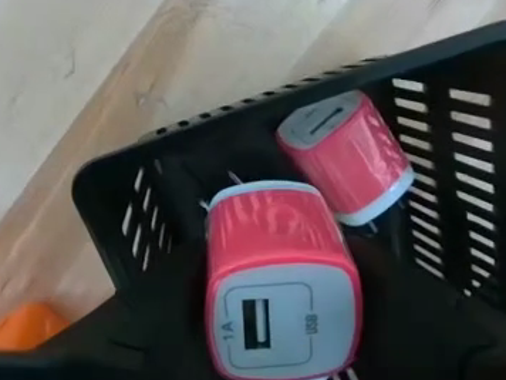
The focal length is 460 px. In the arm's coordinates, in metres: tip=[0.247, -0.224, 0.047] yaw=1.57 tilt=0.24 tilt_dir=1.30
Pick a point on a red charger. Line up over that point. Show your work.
Red charger: at (282, 295)
Spot straight below the gripper: (275, 252)
Gap right in the picture ≈ -0.008 m
Gap up in the picture ≈ 0.009 m, ignoring height (the point only appears below the landing spot because of the viewpoint)
Picture right, in the arm's axes = (cos(yaw), sin(yaw)) = (cos(1.57), sin(1.57)) = (0.001, 1.000)
Picture up, in the arm's axes = (-sin(yaw), cos(yaw)) = (-1.000, 0.001)
Move = gap right × picture right + gap up × picture up = -0.008 × (0.001, 1.000) + 0.009 × (-1.000, 0.001) = (-0.009, -0.008) m
Goal = tip + move = (0.247, -0.224) + (-0.009, -0.008) = (0.238, -0.232) m
Distance to move = √((-0.009)² + (-0.008)²) = 0.012 m
Lined up before moving (within 0.02 m)? 0.012 < 0.02, so yes
